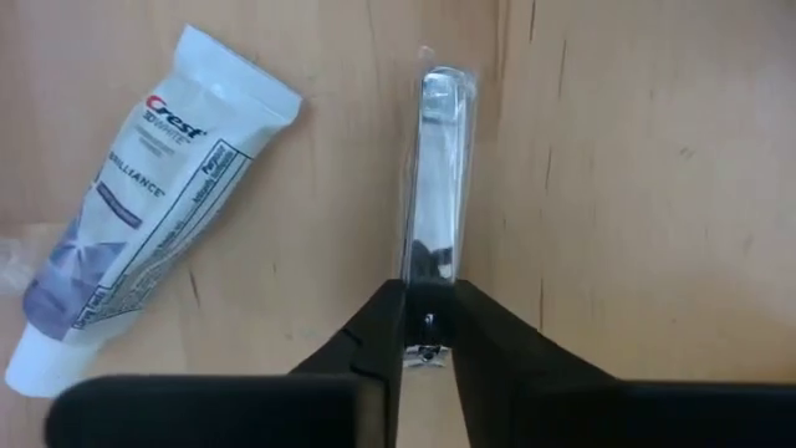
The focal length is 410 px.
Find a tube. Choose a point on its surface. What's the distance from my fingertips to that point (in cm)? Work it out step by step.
Where the fingertips would meet: at (434, 295), depth ≈ 10.9 cm
Tube: at (203, 123), depth ≈ 9.5 cm
Forward = object depth − fingertip depth = 9.5 − 10.9 = -1.4 cm
Right of the fingertips ≈ -5.6 cm
Down from the fingertips ≈ -4.3 cm
Total distance = √(forward² + right² + down²) = √((-1.4)² + (-5.6)² + (-4.3)²) = 7.2 cm
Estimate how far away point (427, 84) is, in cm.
9.9
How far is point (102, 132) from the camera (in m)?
0.11
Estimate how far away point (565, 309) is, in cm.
11.7
